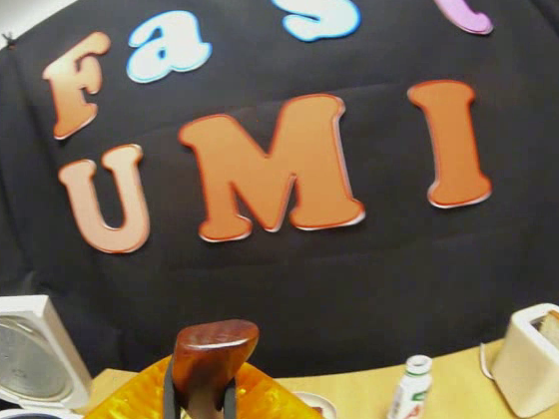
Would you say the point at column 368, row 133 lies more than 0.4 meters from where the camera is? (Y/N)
Y
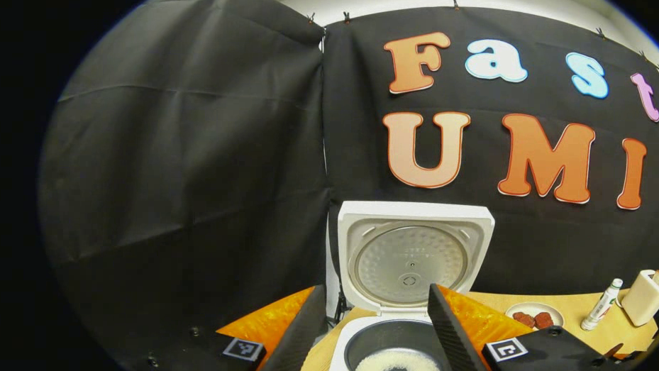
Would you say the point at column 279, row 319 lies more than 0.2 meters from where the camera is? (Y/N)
N
